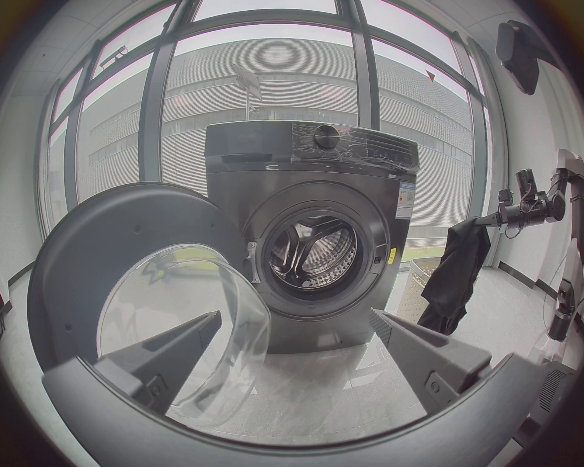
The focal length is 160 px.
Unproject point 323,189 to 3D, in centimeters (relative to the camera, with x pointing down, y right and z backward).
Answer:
(-11.1, 8.0, -38.6)

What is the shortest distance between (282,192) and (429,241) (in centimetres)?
161.4

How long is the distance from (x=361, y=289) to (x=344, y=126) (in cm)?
49.8

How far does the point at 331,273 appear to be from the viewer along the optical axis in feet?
1.716

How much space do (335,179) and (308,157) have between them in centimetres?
8.4

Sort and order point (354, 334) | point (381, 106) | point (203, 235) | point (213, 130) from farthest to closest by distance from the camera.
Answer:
point (381, 106)
point (354, 334)
point (213, 130)
point (203, 235)

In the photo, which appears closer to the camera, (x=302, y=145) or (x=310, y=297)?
(x=302, y=145)

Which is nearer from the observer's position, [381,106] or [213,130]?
[213,130]

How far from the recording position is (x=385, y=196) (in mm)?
393

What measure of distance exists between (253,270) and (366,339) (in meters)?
0.608

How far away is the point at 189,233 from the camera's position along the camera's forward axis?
22.8 cm

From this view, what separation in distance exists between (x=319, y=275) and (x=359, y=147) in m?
0.404

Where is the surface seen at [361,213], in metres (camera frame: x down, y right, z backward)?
(-0.056, 0.193, -0.415)

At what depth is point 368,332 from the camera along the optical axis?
22.54 inches

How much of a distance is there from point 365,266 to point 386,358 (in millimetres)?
498

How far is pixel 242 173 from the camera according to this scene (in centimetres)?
35.6

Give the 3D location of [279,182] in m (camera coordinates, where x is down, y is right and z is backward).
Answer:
(-0.122, -0.030, -0.370)

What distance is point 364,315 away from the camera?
530mm

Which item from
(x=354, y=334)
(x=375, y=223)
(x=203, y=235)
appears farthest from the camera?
(x=354, y=334)

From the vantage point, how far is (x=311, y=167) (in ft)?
1.178

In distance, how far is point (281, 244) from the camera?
0.451m

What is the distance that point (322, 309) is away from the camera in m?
0.504
